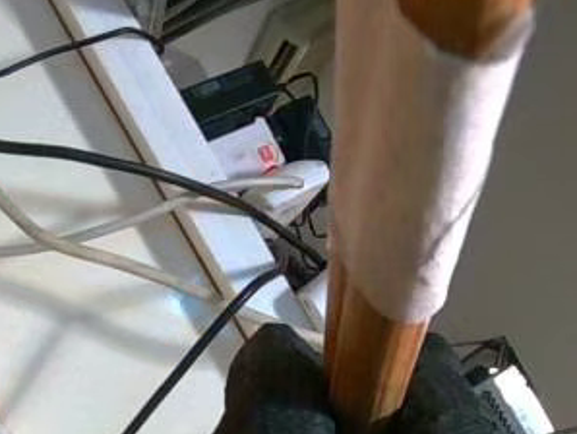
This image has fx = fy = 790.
- Based on this photo, what's the distance between pixel [295, 417] and pixel [219, 320]?
A. 253 millimetres B. 357 millimetres C. 503 millimetres
- B.
- Based on this photo, what's the distance between pixel [275, 336] and pixel [397, 161]?
A. 18 millimetres B. 34 millimetres
- B.
- Based on this photo, what's the distance between pixel [303, 146] and pixel [225, 345]?
A. 309 millimetres B. 168 millimetres C. 1051 millimetres D. 570 millimetres
- B.
